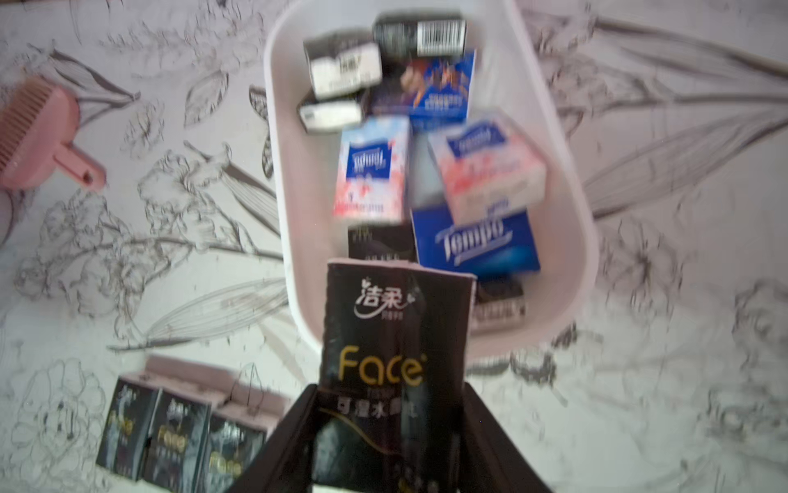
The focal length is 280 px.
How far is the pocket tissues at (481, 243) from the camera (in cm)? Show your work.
Physical span ≈ 7.4 cm
Edge pixels: (415, 240), (536, 247)
Apparent span = √((536 − 415)² + (247 − 240)²) = 121 px
Depth = focal length × physical span ÷ apparent span = 280 × 7.4 ÷ 121 = 17.1 cm
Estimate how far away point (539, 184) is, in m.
0.15
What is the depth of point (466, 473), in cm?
7.3
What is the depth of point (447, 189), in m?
0.16
